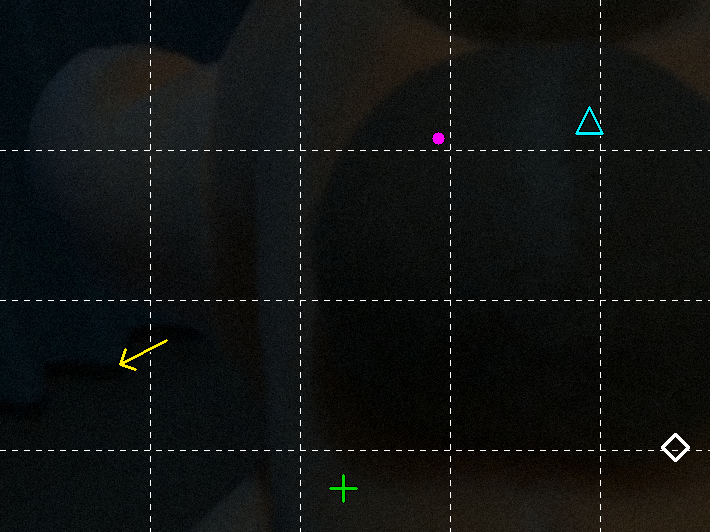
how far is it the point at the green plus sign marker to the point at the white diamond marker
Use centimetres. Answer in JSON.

{"value_cm": 3.1}

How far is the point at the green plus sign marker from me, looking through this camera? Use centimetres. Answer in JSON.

{"value_cm": 8.7}

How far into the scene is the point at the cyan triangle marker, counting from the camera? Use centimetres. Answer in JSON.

{"value_cm": 7.5}

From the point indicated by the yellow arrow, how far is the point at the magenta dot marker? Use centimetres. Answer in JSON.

{"value_cm": 141.1}

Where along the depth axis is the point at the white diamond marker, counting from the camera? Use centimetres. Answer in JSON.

{"value_cm": 7.7}

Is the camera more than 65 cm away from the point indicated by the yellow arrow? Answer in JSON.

{"value": true}

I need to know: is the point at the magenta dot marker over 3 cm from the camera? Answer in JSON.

{"value": true}

